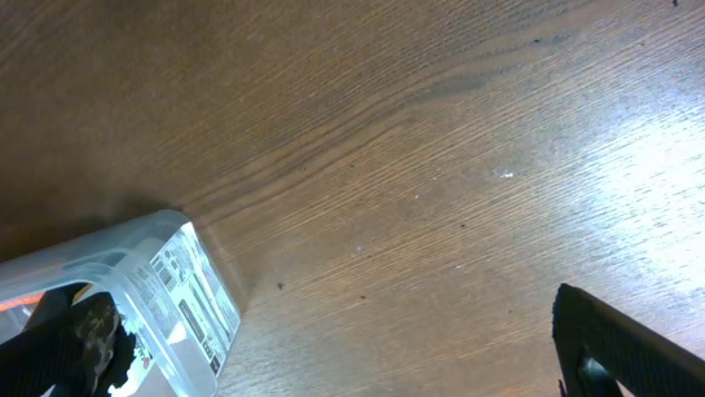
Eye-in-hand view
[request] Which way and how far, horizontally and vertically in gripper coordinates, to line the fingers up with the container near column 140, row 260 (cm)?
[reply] It's 10.2cm left and 7.7cm down.
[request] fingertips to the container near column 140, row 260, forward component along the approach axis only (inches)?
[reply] That'd be 4.7in.
